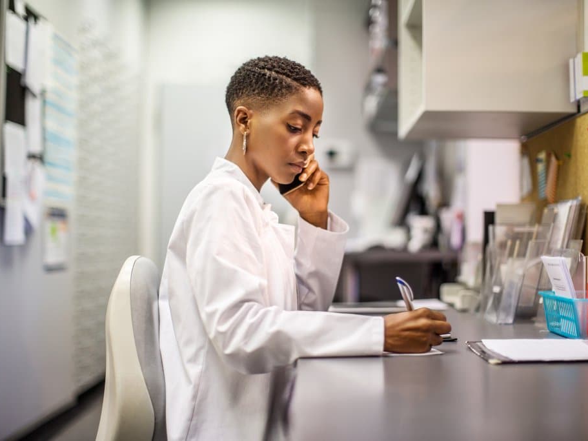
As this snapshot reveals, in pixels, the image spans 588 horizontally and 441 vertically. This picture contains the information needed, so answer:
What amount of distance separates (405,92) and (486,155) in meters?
0.83

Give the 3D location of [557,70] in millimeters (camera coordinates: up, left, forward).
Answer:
(339, -597, 1243)

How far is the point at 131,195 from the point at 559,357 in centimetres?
324

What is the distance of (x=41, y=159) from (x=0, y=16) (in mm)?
613

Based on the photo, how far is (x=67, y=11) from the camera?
2.70 m

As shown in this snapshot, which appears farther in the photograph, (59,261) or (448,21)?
(59,261)

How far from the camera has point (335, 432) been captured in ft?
1.72

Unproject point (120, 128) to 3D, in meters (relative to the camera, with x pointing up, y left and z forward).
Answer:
(0.56, 1.06, 3.42)

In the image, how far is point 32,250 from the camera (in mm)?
2346

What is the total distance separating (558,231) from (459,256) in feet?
5.46

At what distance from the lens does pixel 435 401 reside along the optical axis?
61 centimetres

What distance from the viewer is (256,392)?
913mm

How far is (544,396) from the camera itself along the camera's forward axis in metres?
0.62

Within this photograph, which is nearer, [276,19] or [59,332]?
[59,332]

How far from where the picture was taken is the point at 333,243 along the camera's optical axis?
3.90ft

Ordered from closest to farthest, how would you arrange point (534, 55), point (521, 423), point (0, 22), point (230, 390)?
point (521, 423) → point (230, 390) → point (534, 55) → point (0, 22)

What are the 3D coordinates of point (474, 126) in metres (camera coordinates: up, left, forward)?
(0.25, -0.49, 1.49)

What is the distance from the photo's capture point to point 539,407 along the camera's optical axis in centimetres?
58

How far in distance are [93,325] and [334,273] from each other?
2.23 m

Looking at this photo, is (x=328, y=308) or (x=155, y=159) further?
(x=155, y=159)

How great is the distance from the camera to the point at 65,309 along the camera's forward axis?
8.75 feet

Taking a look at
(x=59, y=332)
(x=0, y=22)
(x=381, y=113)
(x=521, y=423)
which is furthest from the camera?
(x=381, y=113)

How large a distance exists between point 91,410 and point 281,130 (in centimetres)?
230
